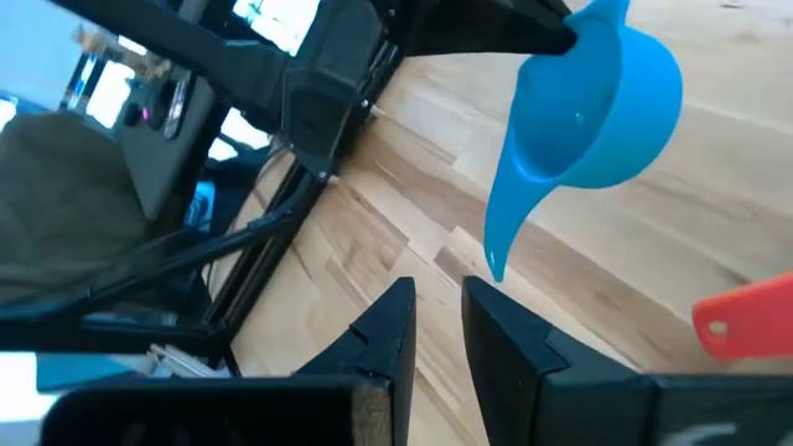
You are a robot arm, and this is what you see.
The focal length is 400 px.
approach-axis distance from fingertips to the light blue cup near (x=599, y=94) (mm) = 83
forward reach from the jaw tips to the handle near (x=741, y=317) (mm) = 84
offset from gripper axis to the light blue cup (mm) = right 72 / up 47
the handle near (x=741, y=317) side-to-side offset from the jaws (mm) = right 166
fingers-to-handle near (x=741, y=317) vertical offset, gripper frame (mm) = down 64
